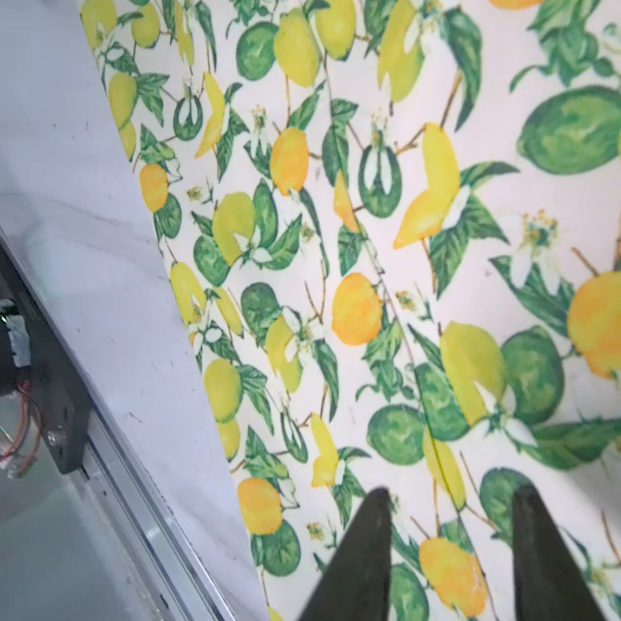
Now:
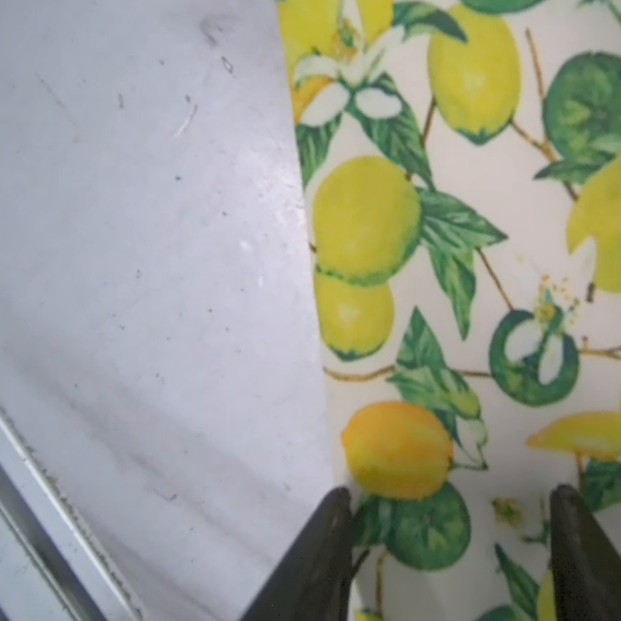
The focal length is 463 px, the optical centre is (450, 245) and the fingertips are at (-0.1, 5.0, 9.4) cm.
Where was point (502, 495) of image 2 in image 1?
[310, 521]
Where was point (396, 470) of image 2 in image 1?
[263, 515]
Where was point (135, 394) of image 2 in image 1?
[210, 502]
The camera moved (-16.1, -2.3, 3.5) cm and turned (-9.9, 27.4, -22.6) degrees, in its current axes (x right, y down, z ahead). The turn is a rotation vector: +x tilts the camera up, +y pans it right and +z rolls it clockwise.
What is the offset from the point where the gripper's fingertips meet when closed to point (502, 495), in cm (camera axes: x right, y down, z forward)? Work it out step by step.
Same point in image 1: (310, 521)
Lens distortion: small
Without the rotation = (310, 521) rotated by (9.9, -27.4, 22.6) degrees = (-91, 360)
Parallax in x = -91 - 502 = -593 px
Pixels from centre = -91 - 450 = -541 px
Depth = (focal length * move right - pixels from centre * move ahead) / parallax = (463 * (-16.1) - (-541) * 3.5) / (-593) = (-7454.3 - (-1893.5)) / (-593) = -5560.8 / (-593) = 9.4 cm
Right of the camera: about 1.1 cm
Down from the camera: about 4.7 cm
From the fingertips = (right, down, depth) - fingertips = (1.1, 4.7, 9.4) - (-0.1, 5.0, 9.4) = (1.2, -0.3, 0.0) cm
If I closed now, would that point be between the fingertips? yes
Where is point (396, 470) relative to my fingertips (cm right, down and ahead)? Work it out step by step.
Same point in image 1: (263, 515)
Lens distortion: small
Without the rotation = (263, 515) rotated by (9.9, -27.4, 22.6) degrees = (-178, 339)
Parallax in x = -178 - 396 = -574 px
Pixels from centre = -178 - 450 = -628 px
Depth = (focal length * move right - pixels from centre * move ahead) / parallax = (463 * (-16.1) - (-628) * 3.5) / (-574) = (-7454.3 - (-2198)) / (-574) = -5256.3 / (-574) = 9.2 cm
Right of the camera: about -1.1 cm
Down from the camera: about 4.2 cm
From the fingertips = (right, down, depth) - fingertips = (-1.1, 4.2, 9.2) - (-0.1, 5.0, 9.4) = (-1.0, -0.8, -0.2) cm
If I closed now, would that point be between the fingertips? yes
